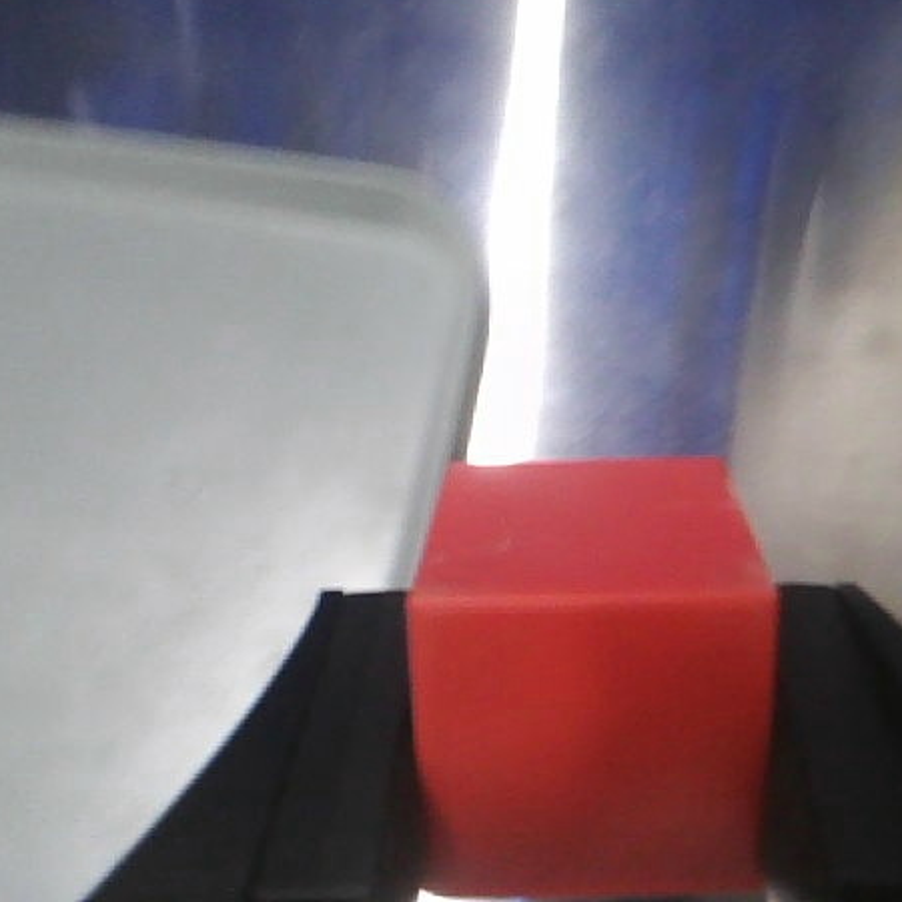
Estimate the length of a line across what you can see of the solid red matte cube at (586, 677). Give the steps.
True size ≈ 3.3 cm
Edge pixels: (413, 677), (772, 677)
Apparent size = 772 - 413 = 359 px
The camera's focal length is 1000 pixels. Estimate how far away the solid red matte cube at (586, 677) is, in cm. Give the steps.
Distance = focal length * true size / apparent size = 1000 * 3.3 / 359 = 9.2 cm
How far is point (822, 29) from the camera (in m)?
0.32
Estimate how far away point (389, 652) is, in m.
0.10
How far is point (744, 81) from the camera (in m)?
0.31
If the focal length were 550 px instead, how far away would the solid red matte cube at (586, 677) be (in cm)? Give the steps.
Distance = focal length * true size / apparent size = 550 * 3.3 / 359 = 5.1 cm
